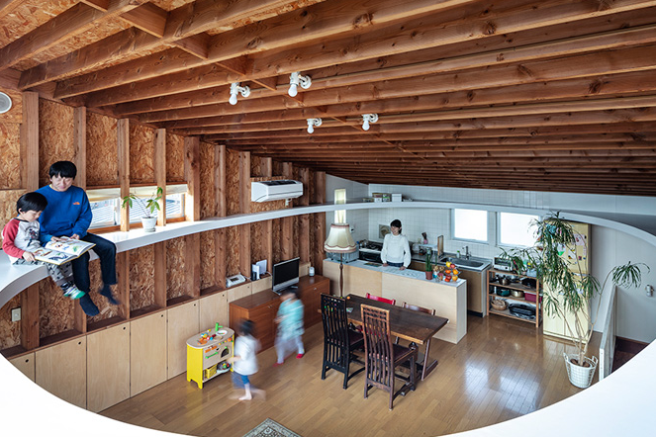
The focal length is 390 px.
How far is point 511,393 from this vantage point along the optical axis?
447cm

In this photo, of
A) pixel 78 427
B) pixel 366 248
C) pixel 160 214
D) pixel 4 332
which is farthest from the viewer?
pixel 366 248

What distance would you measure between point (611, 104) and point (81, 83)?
13.7ft

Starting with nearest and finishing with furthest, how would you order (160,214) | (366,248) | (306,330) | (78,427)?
(78,427), (160,214), (306,330), (366,248)

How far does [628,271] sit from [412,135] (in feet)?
11.2

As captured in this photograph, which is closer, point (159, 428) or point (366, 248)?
point (159, 428)

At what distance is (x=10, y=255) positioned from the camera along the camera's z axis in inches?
106

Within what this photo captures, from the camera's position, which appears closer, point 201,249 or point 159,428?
point 159,428

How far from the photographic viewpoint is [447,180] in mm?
6484

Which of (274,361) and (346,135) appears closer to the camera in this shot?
(346,135)

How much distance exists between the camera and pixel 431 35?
6.66 ft

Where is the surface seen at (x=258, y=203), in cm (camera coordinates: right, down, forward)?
(-109, -24, 627)

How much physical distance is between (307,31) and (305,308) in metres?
5.12

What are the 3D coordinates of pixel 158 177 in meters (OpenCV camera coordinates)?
(-2.09, -0.51, 4.94)

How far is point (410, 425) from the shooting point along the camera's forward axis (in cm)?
401

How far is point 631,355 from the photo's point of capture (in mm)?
5208

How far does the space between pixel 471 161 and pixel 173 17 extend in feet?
12.5

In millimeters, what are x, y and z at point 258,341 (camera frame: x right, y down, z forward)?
(-1000, 1790, 5705)

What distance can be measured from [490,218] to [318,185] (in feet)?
10.5

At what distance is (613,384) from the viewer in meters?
1.30

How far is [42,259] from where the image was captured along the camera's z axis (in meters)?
2.66

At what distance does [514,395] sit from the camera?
4.42 metres

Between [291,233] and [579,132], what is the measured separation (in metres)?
4.74
